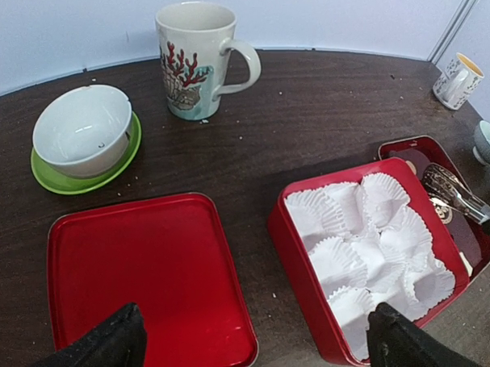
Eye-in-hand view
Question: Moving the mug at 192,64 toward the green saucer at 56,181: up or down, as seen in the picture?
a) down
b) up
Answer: a) down

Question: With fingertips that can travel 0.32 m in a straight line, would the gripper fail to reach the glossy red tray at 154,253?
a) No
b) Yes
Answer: a) No

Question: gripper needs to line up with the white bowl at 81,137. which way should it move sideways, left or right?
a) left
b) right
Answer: a) left

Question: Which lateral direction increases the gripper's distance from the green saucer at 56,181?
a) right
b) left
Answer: a) right

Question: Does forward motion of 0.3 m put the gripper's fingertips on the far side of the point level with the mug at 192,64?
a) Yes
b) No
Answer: a) Yes

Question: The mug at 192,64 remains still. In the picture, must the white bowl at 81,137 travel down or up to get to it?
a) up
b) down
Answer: a) up

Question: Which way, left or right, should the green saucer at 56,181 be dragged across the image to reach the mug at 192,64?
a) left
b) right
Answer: b) right

